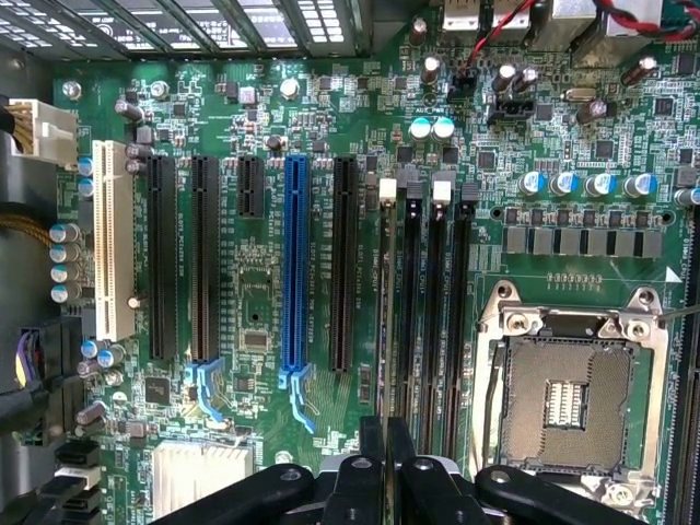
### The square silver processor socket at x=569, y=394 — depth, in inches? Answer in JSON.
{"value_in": 7.2}

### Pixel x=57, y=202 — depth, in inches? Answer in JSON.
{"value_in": 7.8}

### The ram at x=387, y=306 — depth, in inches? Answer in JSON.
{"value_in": 7.3}

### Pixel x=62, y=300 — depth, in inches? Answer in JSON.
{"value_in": 7.6}

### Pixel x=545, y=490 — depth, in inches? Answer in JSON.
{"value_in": 3.4}

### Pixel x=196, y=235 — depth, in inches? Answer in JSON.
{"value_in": 7.3}

